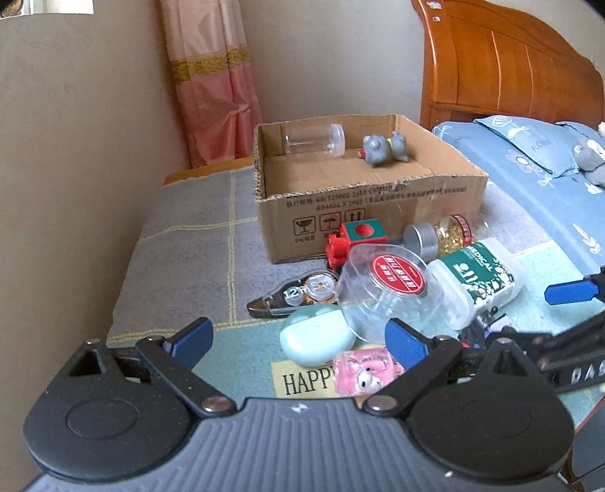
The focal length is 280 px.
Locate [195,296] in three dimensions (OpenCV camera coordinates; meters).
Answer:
(-0.100, 0.040, 0.254)

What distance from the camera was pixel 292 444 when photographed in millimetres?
47

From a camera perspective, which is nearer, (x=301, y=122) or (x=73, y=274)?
(x=73, y=274)

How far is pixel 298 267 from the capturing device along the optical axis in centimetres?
27.2

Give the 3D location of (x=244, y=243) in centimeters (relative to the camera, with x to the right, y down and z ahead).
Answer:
(-6.1, -1.1, 30.4)

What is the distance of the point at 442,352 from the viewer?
78mm

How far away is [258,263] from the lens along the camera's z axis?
28.1 centimetres

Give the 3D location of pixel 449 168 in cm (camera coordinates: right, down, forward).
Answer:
(19.2, -11.0, 31.5)

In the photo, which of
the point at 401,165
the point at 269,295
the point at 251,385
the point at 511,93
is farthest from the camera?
the point at 511,93

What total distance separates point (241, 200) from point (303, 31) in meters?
0.860

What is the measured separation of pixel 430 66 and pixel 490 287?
1.008 m

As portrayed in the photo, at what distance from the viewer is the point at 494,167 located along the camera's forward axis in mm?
652

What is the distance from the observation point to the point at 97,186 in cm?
31.2

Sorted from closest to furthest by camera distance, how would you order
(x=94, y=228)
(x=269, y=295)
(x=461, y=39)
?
(x=269, y=295), (x=94, y=228), (x=461, y=39)

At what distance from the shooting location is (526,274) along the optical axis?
23.7 cm

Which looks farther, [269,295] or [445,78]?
[445,78]

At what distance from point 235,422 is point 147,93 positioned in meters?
0.669

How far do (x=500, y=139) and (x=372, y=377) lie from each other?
1068 millimetres

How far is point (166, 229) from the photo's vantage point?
0.333m

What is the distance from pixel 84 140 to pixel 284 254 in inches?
12.51

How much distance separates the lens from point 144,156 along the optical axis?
47.6cm

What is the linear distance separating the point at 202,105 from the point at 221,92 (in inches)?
2.49

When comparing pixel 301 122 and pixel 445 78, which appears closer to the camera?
pixel 301 122
